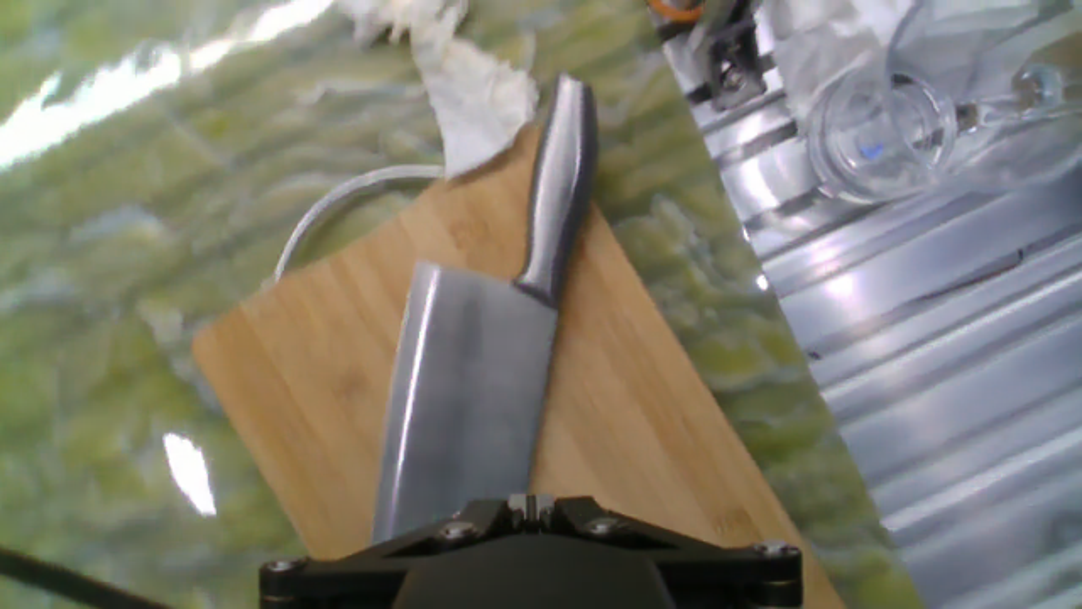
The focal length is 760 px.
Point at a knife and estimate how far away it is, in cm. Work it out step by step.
Location: (474, 389)
Opposite edges: (410, 296), (557, 327)
Apparent span = √((557 - 410)² + (327 - 296)²) = 150 px
True span ≈ 8.2 cm
Distance = focal length · true span / apparent span = 760 · 8.2 / 150 = 41.5 cm
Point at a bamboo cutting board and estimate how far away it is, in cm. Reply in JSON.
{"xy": [634, 406], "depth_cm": 41.9}
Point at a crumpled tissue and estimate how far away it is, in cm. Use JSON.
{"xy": [457, 76], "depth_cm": 42.2}
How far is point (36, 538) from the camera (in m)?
0.451
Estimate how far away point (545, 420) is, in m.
0.421
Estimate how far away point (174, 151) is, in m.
0.445
